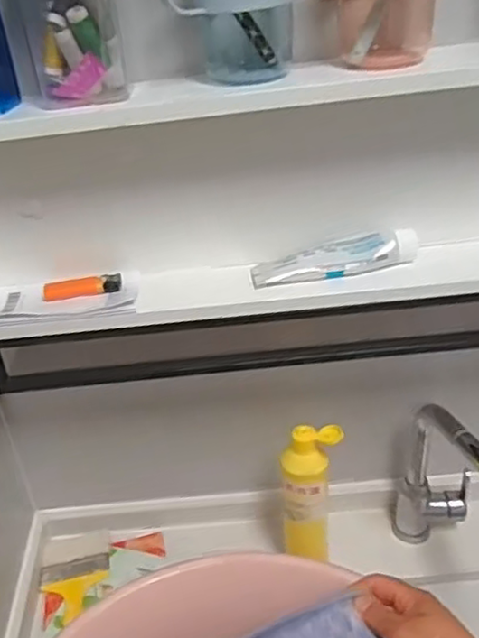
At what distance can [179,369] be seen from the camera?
32.32 inches

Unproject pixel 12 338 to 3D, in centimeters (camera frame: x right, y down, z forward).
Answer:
(-23.2, 2.1, 64.0)

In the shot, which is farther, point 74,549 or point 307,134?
point 74,549

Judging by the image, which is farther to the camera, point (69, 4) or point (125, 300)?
point (125, 300)

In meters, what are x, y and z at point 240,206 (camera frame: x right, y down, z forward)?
(0.000, -0.136, 0.790)

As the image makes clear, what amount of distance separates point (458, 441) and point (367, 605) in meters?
0.248

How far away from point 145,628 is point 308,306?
34.9 centimetres

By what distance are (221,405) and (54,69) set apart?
0.511 metres

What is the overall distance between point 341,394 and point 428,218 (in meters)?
0.271

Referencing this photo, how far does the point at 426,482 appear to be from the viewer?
0.827m

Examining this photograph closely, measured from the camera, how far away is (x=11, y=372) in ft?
2.277

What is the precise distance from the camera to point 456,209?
0.779m

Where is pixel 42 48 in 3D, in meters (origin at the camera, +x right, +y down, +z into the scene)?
(-0.165, -0.226, 0.538)

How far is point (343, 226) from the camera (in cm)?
80.7

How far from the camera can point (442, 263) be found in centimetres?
67.4

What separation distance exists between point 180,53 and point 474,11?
0.895 ft

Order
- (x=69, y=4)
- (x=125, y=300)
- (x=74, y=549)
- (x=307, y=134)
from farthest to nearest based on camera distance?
(x=74, y=549)
(x=307, y=134)
(x=125, y=300)
(x=69, y=4)

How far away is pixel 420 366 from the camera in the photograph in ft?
2.948

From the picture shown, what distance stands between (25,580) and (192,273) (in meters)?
0.469

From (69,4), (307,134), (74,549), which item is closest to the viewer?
(69,4)

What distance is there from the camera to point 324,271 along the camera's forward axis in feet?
2.163

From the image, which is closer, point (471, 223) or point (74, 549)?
point (471, 223)

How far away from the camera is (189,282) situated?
67.0 centimetres
